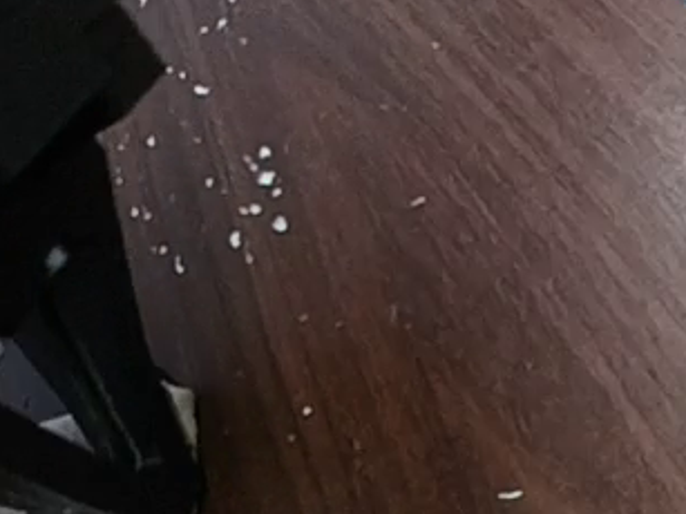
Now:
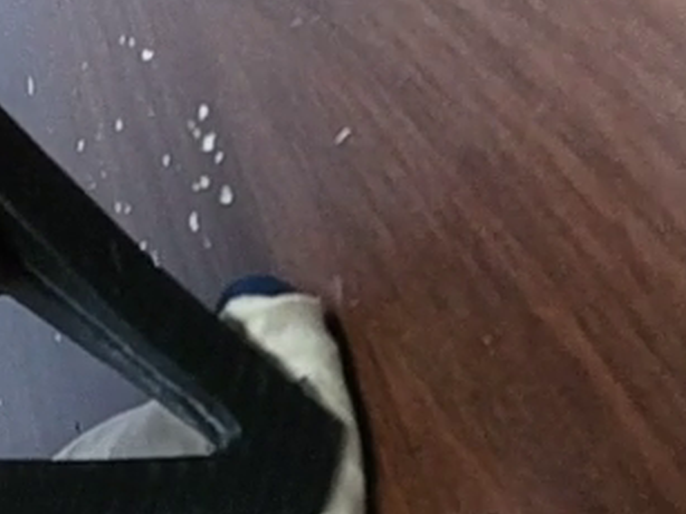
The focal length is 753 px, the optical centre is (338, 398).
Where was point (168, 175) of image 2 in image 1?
[210, 195]
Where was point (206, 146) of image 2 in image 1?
[263, 180]
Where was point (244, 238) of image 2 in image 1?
[296, 261]
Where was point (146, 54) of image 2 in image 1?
[199, 90]
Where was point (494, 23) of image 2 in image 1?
[567, 154]
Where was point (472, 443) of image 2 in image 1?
[506, 437]
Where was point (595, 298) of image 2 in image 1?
[619, 345]
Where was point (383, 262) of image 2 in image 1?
[442, 300]
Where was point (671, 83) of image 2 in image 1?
out of view
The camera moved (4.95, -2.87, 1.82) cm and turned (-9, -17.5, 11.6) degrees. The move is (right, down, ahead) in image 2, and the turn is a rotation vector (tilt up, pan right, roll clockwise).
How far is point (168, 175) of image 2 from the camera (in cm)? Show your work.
In image 1: (210, 195)
Lens distortion: too large to triangulate
Estimated depth ≈ 16.4 cm
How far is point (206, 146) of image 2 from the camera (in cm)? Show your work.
In image 1: (263, 180)
Lens distortion: too large to triangulate
Estimated depth ≈ 15.1 cm
